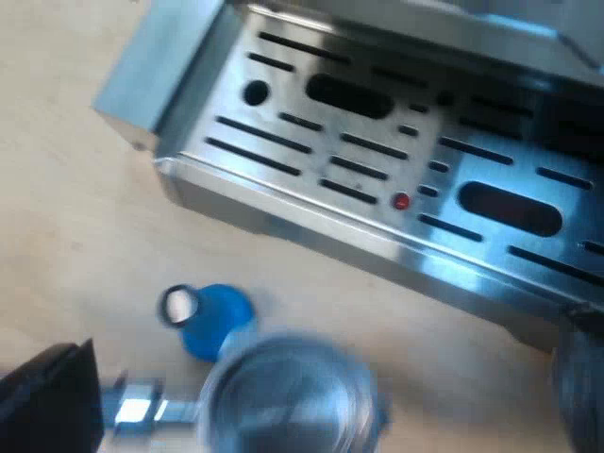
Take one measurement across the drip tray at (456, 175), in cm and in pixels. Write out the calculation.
Physical span ≈ 12.8 cm
Edges: (370, 269), (424, 61)
Span in the image = sqrt((424 - 370)^2 + (269 - 61)^2) = 215 px
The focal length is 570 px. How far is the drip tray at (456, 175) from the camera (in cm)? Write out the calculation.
Distance = focal length * physical span / span in the image = 570 * 12.8 / 215 = 33.9 cm
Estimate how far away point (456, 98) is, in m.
0.334
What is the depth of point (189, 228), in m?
0.405
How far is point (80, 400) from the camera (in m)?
0.096
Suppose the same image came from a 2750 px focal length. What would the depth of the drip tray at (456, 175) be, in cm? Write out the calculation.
Distance = focal length * physical span / span in the image = 2750 * 12.8 / 215 = 163.7 cm
